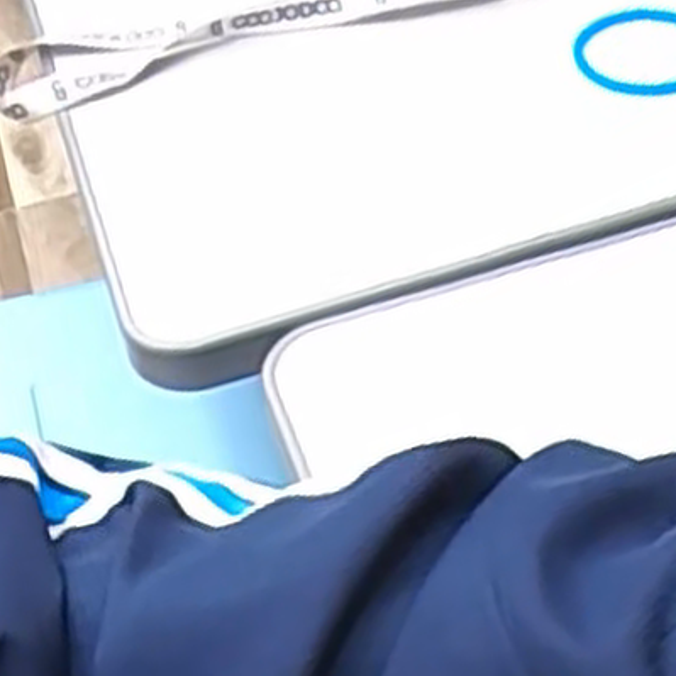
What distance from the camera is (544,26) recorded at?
1.813 ft

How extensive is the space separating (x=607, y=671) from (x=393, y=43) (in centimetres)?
35.2

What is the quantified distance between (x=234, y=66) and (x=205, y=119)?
0.03 meters

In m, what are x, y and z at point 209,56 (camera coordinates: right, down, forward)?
(-0.053, -0.117, 0.538)

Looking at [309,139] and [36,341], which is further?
[36,341]

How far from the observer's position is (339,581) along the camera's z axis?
0.28m

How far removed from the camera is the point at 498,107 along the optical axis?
1.855 feet

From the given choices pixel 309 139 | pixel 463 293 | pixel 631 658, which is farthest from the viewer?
pixel 309 139

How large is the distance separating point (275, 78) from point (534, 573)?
12.80 inches

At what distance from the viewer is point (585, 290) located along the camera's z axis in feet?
1.47

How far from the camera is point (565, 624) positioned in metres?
0.26

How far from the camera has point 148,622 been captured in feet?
0.92

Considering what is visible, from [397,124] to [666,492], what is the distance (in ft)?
0.99

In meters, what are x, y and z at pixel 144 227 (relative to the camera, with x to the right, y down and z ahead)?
(-0.087, -0.050, 0.588)

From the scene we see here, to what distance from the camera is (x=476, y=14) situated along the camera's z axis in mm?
547

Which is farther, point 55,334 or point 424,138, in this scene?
point 55,334

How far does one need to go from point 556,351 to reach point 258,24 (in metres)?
0.19

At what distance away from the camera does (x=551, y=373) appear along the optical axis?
46.7 centimetres

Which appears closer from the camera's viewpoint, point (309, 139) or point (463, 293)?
point (463, 293)

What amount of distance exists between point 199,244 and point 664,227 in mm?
236

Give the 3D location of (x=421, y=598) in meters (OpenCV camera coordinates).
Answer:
(0.018, 0.057, 0.283)

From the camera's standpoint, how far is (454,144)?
57.5cm

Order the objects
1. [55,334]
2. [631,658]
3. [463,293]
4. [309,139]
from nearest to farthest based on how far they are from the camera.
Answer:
[631,658] → [463,293] → [309,139] → [55,334]
